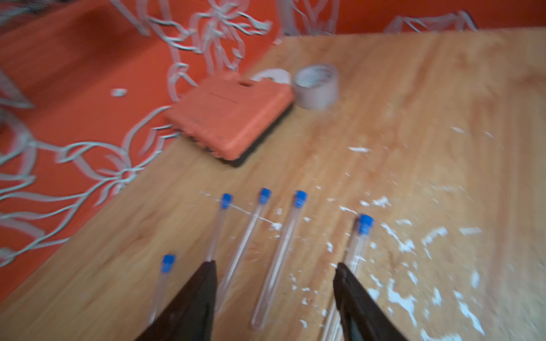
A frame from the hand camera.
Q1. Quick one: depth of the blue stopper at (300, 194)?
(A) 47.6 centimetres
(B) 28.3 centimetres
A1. (B)

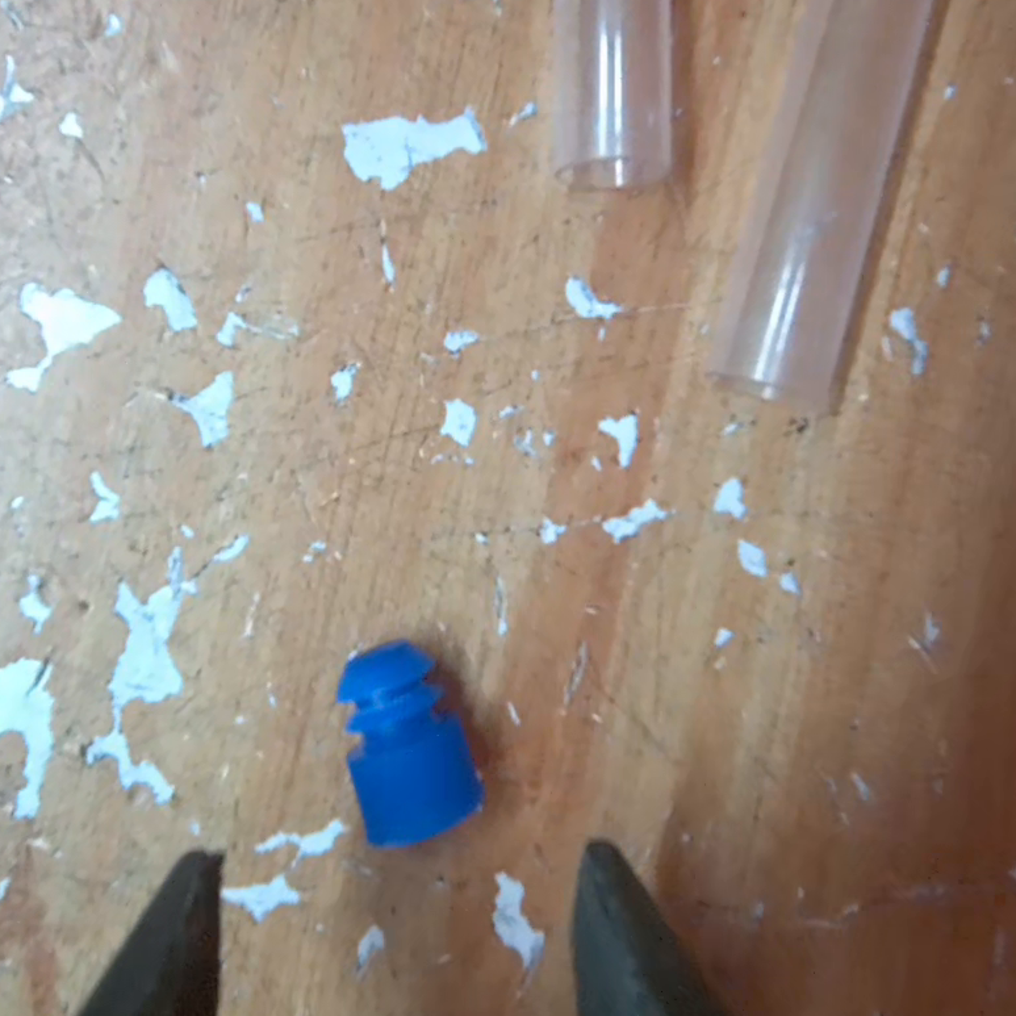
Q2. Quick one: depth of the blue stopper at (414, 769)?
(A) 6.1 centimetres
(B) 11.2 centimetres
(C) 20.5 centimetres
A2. (B)

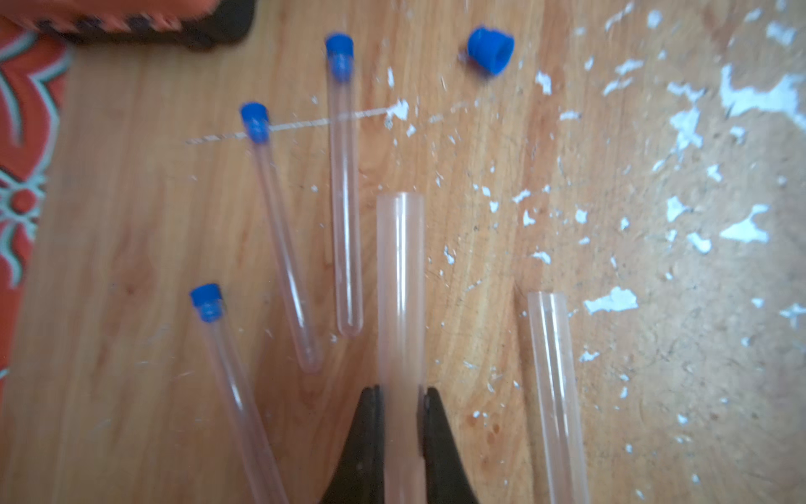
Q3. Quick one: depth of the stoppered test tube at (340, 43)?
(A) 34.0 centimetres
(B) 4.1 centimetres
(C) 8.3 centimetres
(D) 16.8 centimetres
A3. (D)

